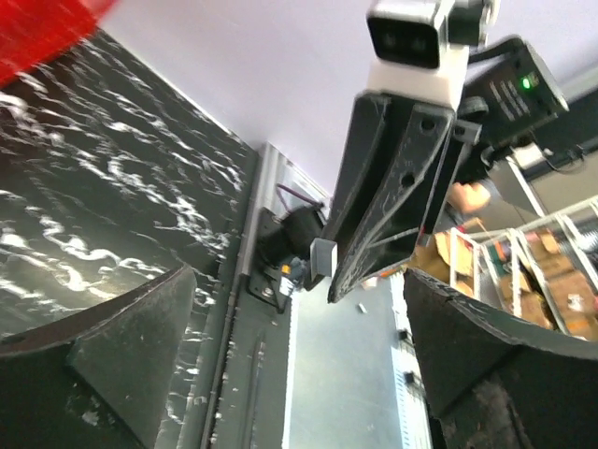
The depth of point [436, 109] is 20.9 cm.
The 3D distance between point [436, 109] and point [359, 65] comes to 58.6 cm.
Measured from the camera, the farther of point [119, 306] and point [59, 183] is point [59, 183].
